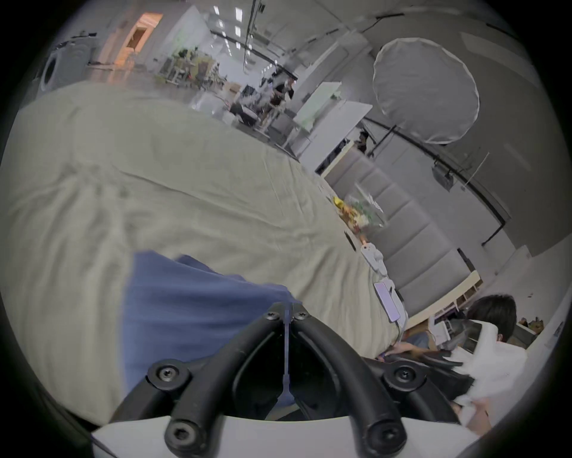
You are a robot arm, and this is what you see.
In this photo, of point (339, 288) and point (300, 297), the more distant one is point (339, 288).
Depth comparison of point (402, 225) and point (152, 287): the farther is point (402, 225).
The distance between the camera and point (287, 159) comes out to one hundred ten centimetres.
The distance between the camera and point (269, 272) comes out to thirty-one centimetres.
The camera is separated from point (215, 200) by thirty-five centimetres.
Point (339, 288) lies at a distance from point (402, 225) of about fifty-eight centimetres.
Taking depth into account, point (287, 159) and point (300, 297) are one hundred centimetres apart.
